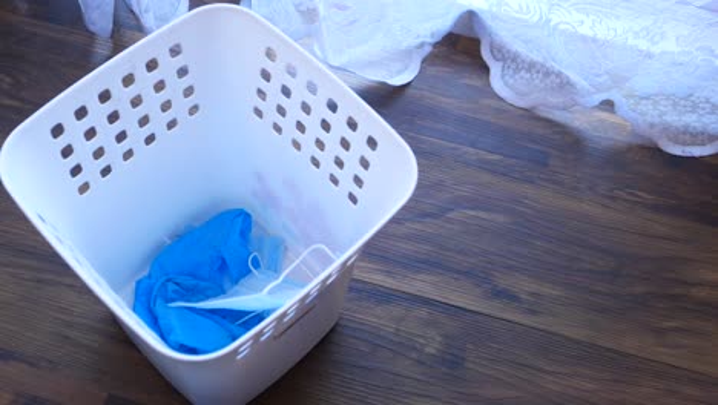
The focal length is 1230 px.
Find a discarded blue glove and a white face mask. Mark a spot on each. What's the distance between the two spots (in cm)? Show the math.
Discarded blue glove: pixel (206, 281), depth ≈ 130.9 cm
White face mask: pixel (260, 287), depth ≈ 131.6 cm
Gap in the image plane ≈ 5.7 cm
Depth gap = 131.6 − 130.9 = 0.7 cm
Total distance = √(gap in the image plane² + depth gap²) = √(5.7² + 0.7²) = 5.7 cm
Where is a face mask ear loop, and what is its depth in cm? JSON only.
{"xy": [296, 264], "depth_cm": 131.0}
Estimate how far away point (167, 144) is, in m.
1.276
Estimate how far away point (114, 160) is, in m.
1.233
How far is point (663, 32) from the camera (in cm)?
129.8
